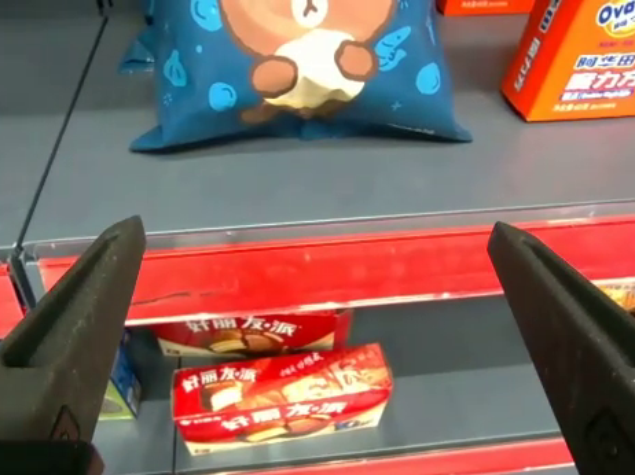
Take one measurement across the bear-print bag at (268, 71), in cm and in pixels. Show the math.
True span ≈ 15.5 cm
Endpoints: (155, 75), (446, 66)
Apparent span = √((446 − 155)² + (75 − 66)²) = 291 px
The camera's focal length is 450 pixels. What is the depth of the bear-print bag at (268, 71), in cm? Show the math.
Distance from the camera = focal length × true span ÷ apparent span = 450 × 15.5 ÷ 291 = 24.0 cm
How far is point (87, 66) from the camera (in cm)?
34.5
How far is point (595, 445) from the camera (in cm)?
7.9
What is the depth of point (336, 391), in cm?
47.7
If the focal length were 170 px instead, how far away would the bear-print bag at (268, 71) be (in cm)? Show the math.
Distance from the camera = focal length × true span ÷ apparent span = 170 × 15.5 ÷ 291 = 9.1 cm
